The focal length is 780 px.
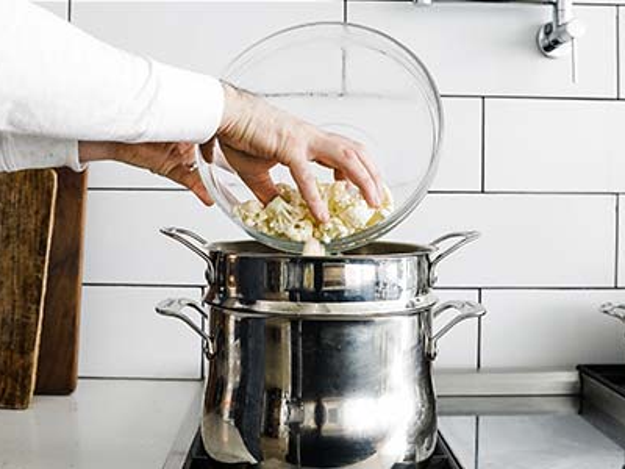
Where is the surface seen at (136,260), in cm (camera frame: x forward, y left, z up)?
(106, 24, -3)

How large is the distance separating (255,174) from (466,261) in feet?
1.56

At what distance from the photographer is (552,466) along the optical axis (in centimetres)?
80

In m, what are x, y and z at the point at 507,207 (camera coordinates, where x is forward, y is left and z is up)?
(1.08, -0.27, 0.04)

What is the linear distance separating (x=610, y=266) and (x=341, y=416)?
600 mm

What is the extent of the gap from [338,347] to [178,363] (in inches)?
18.5

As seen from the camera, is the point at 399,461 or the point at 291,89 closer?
the point at 399,461

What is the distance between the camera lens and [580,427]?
94cm

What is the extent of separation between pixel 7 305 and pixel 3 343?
0.15ft

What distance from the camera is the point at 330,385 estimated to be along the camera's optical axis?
65cm

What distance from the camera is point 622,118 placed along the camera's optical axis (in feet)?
3.57

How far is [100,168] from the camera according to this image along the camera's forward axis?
105 centimetres

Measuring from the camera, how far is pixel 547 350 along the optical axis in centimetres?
109

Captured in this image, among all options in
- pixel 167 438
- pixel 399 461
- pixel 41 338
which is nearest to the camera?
pixel 399 461

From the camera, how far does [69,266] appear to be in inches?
39.8

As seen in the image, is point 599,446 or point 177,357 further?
point 177,357

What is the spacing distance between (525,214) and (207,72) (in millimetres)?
475

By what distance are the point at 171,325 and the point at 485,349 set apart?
1.42 ft

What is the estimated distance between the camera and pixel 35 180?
38.6 inches

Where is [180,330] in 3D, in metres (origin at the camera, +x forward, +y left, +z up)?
(1.07, 0.18, -0.13)

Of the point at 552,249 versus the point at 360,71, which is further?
the point at 552,249

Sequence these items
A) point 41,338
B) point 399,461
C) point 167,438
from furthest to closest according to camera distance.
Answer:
point 41,338
point 167,438
point 399,461

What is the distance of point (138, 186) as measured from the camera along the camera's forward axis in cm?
106
